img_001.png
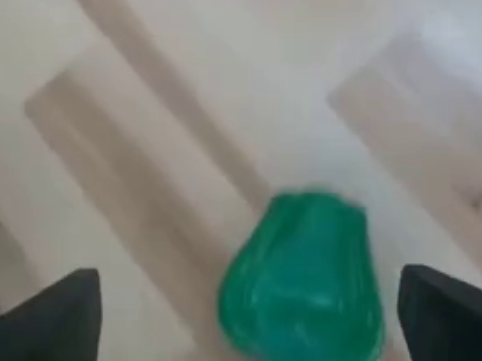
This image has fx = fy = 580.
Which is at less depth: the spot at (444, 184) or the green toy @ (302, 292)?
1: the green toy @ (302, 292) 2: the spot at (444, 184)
1
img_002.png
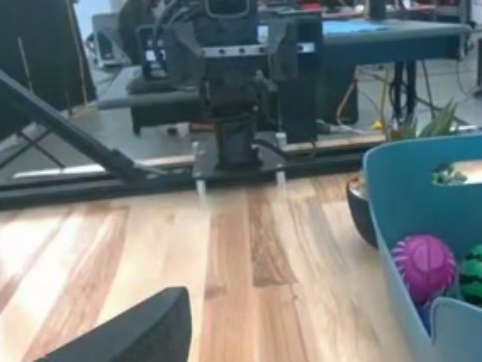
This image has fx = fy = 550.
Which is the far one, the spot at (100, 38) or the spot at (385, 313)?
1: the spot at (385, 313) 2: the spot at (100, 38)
2
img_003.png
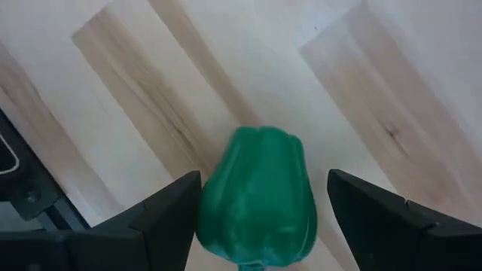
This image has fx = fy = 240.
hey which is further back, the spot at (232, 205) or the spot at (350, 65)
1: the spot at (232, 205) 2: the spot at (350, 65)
2
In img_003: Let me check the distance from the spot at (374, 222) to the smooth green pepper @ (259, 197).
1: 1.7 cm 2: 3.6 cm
2
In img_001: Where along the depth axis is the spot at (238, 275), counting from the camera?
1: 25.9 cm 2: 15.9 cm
2
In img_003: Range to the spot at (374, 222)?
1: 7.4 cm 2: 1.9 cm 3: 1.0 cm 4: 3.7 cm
1
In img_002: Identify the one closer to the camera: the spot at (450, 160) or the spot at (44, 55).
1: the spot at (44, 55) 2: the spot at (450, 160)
2
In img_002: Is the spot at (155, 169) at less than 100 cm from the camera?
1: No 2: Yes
2
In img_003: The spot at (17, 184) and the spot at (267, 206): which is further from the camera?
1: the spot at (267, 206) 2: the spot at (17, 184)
2
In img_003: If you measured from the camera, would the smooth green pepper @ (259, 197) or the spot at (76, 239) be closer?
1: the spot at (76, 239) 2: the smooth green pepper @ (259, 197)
1
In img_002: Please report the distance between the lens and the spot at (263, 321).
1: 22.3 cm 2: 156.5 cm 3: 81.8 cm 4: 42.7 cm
4
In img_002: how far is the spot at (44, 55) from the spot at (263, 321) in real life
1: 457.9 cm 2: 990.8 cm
1
